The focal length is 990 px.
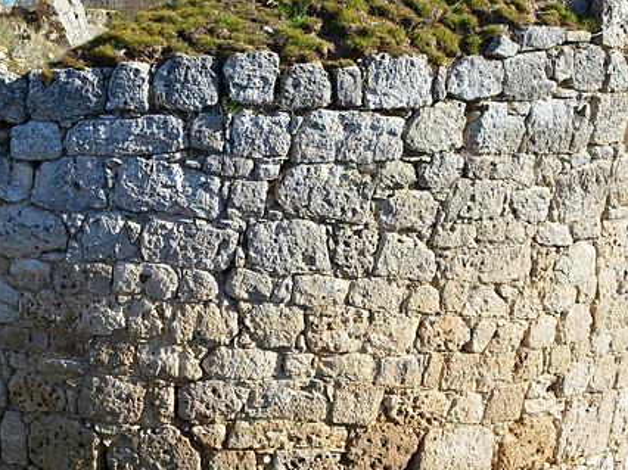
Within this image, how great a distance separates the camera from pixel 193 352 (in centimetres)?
482

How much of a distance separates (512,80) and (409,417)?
176 centimetres

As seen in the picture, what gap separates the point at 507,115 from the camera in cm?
509

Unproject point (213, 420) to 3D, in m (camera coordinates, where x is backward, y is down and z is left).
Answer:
(-4.86, 0.92, 0.50)

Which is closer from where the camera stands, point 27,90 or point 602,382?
point 27,90

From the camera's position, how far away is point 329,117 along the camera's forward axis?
4.76 metres

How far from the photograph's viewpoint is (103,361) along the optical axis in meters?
4.84

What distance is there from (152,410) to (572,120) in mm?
2619

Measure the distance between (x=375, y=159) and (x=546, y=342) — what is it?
147 cm

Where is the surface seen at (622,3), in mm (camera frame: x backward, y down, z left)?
(-5508, -1218, -1617)

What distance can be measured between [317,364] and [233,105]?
4.36 ft

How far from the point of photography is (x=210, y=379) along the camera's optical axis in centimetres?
482

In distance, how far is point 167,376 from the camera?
483 centimetres

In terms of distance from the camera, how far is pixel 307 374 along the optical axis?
4.90 meters

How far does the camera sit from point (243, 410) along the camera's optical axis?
4862 millimetres

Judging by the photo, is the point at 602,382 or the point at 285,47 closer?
the point at 285,47

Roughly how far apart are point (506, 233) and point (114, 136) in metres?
2.03

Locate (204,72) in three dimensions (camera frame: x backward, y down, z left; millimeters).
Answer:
(-4655, -758, 515)

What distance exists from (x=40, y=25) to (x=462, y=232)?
621 centimetres

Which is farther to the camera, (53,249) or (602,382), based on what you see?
(602,382)

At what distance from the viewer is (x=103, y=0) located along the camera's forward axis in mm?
15633
